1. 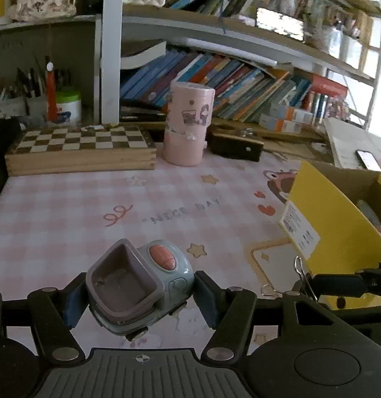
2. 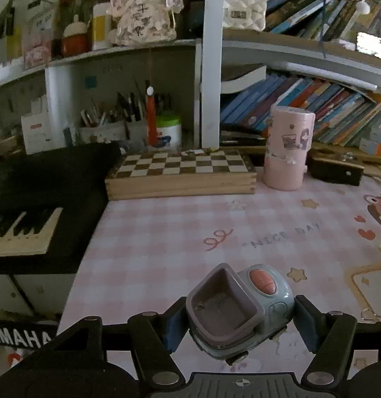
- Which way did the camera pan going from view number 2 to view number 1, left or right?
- Right.
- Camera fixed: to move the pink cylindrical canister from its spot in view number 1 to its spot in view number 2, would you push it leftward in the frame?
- No.
